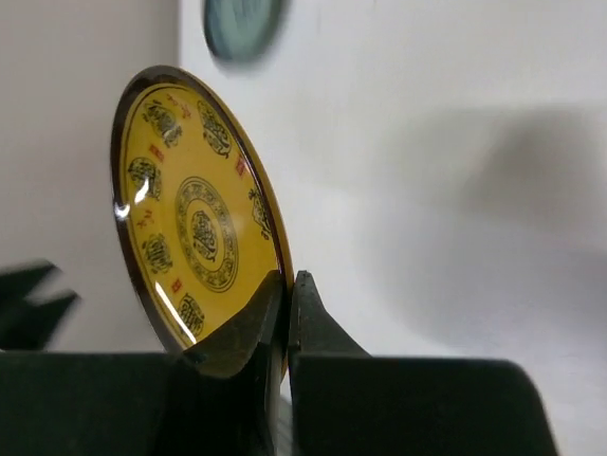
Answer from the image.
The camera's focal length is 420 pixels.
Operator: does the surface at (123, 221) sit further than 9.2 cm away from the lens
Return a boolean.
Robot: True
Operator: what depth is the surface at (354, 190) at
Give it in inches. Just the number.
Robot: 13
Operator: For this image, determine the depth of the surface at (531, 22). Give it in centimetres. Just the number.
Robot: 21
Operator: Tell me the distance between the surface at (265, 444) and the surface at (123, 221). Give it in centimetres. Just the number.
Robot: 18
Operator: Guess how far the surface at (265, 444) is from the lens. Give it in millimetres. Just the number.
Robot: 72
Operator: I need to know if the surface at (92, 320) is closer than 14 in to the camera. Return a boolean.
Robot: False
